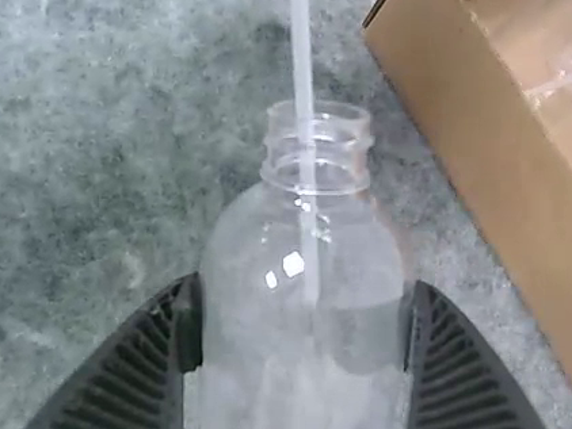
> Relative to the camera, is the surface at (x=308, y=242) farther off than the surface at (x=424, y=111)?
no
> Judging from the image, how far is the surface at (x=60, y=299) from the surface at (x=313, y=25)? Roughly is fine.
Just about 127 mm.
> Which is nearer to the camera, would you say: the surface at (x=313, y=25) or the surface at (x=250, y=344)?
The surface at (x=250, y=344) sits closer.
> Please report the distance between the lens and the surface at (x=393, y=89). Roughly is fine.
It's about 220 mm away.
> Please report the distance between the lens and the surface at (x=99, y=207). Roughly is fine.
That's 181 mm.
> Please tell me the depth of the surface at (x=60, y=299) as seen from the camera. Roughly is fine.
171 mm.
